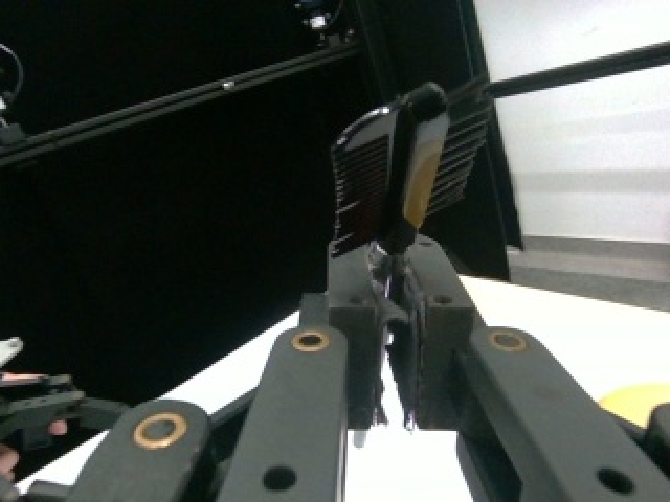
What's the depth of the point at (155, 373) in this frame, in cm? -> 123.7 cm.
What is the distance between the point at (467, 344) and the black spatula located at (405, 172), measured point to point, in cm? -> 3.0 cm.
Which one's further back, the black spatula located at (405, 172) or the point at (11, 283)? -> The point at (11, 283).
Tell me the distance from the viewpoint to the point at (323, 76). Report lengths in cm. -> 144.5 cm.
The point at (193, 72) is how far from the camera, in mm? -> 1215 mm.
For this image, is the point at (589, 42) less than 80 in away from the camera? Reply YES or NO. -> YES.
